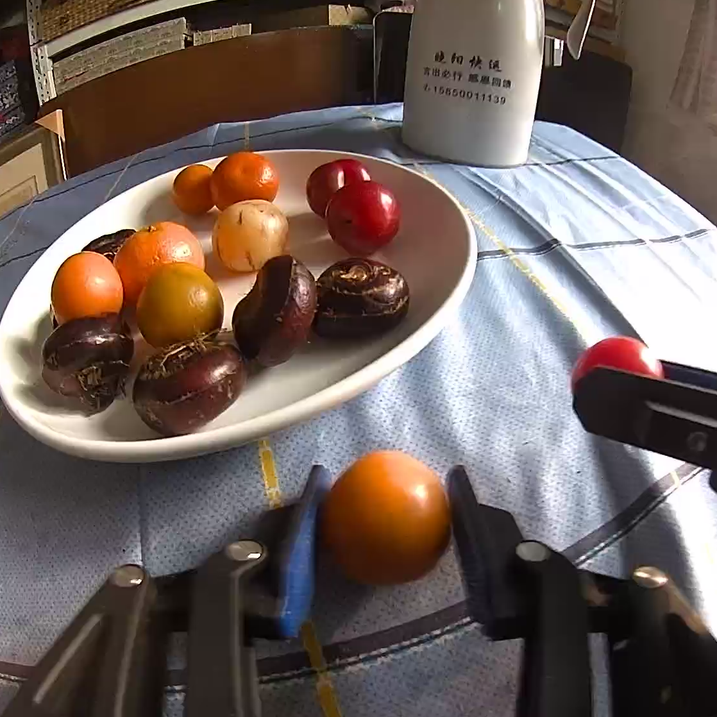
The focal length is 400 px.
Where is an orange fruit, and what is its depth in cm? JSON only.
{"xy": [387, 517], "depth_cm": 9.3}
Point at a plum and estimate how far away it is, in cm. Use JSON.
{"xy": [617, 353], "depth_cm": 10.1}
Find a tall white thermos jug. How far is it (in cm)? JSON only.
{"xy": [473, 68], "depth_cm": 26.4}
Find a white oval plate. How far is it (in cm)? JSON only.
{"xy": [431, 318], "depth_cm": 12.8}
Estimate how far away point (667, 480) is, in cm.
12.9
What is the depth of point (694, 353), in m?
0.18
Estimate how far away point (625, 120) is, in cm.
100.9
